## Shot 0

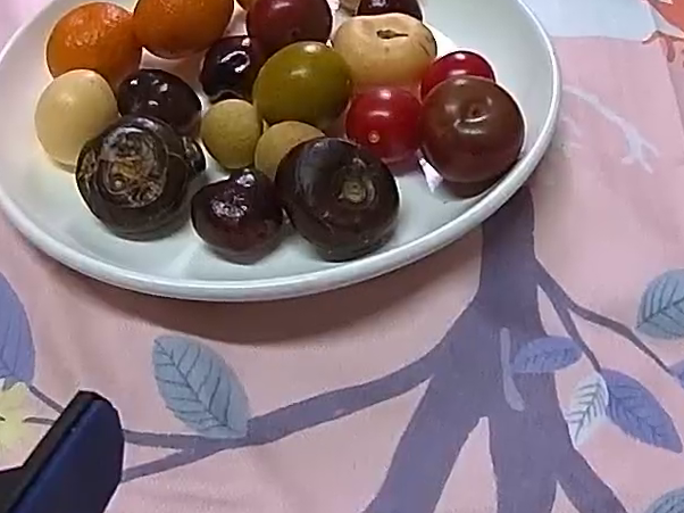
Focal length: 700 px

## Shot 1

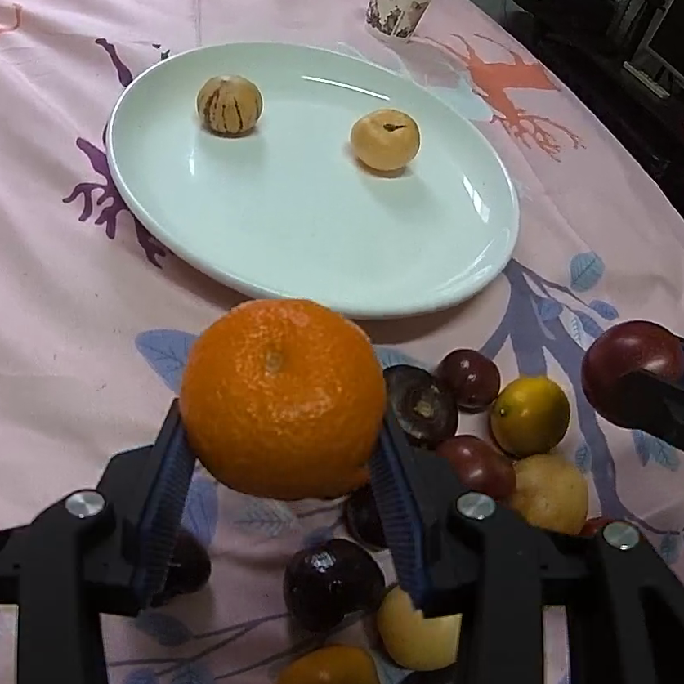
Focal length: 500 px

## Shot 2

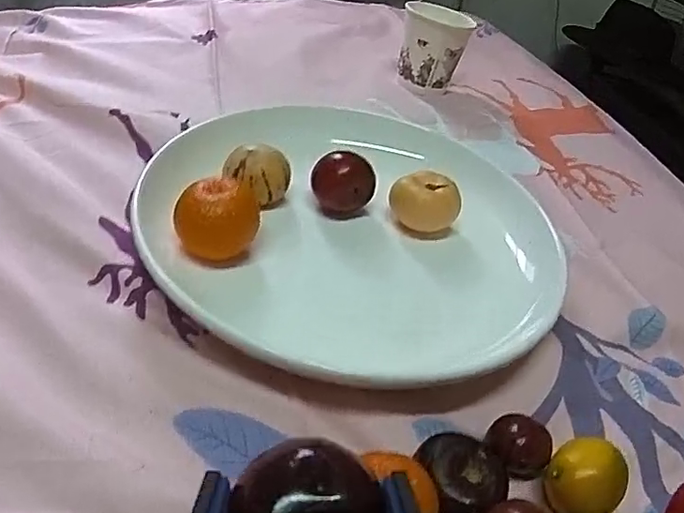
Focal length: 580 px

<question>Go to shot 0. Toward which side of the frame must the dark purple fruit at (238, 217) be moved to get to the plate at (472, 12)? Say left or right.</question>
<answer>Right.</answer>
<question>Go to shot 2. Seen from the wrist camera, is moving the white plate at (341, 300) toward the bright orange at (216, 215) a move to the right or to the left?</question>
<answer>Left.</answer>
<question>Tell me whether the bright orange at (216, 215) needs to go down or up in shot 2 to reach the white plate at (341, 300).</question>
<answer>Down.</answer>
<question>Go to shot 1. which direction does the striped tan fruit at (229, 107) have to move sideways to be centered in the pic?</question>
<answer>Right.</answer>
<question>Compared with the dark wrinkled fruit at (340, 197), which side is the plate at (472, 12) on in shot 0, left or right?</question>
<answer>Right.</answer>
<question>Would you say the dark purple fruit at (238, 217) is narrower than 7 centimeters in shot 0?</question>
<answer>Yes.</answer>
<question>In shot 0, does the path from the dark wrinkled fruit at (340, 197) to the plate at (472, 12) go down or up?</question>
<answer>Up.</answer>
